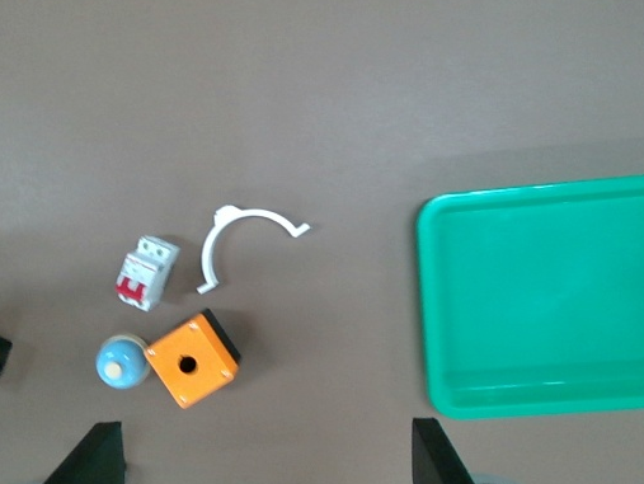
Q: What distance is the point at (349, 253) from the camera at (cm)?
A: About 58 cm from the camera.
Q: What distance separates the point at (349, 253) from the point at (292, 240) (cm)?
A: Roughly 7 cm.
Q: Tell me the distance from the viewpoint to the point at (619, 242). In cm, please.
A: 57 cm from the camera.
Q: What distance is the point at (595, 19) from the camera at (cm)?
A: The point at (595, 19) sits about 55 cm away.
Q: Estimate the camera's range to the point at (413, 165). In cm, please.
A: It's 57 cm away.
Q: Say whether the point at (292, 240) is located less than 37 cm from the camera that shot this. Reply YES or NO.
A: NO
